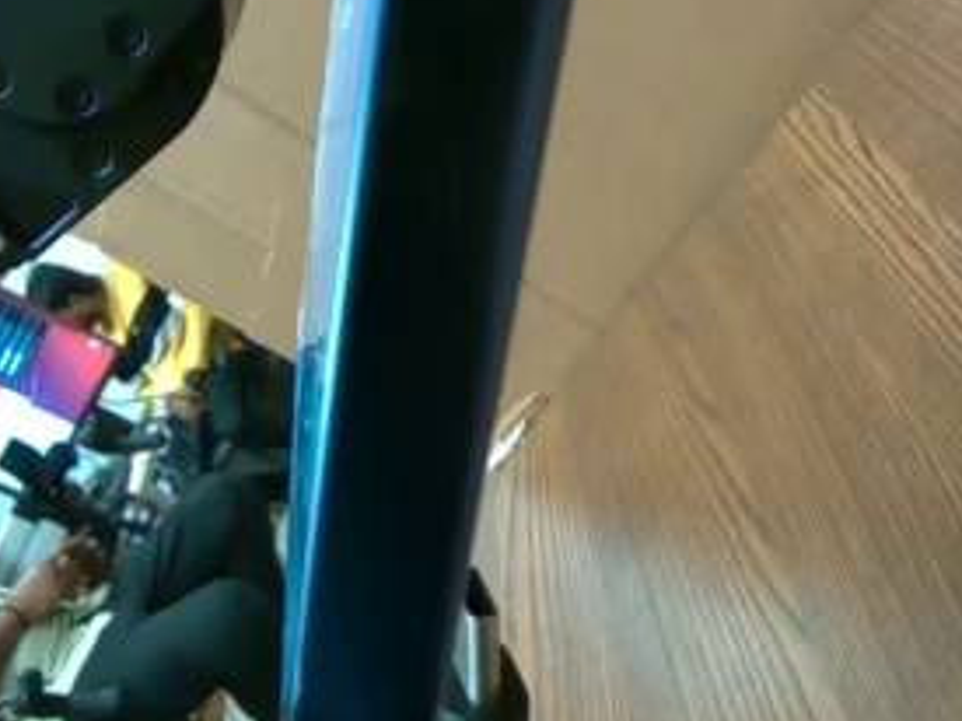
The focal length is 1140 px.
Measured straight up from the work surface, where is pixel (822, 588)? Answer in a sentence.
It's 0.0 centimetres up.
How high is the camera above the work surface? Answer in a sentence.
It's 34.1 centimetres up.
